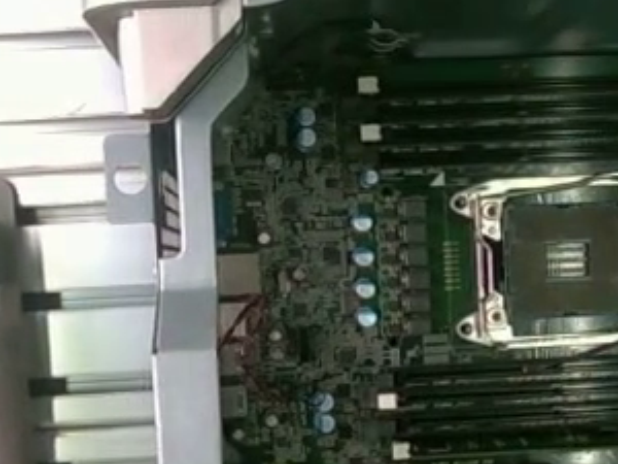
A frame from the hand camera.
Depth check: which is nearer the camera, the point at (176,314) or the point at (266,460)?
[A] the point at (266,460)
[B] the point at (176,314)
B

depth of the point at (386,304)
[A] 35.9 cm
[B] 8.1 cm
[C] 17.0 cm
A

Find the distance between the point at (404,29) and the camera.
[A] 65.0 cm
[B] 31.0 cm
B

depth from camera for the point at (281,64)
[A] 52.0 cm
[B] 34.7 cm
B

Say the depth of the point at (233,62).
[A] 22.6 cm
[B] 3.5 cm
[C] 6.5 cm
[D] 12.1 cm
A

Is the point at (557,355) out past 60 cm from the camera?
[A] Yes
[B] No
B

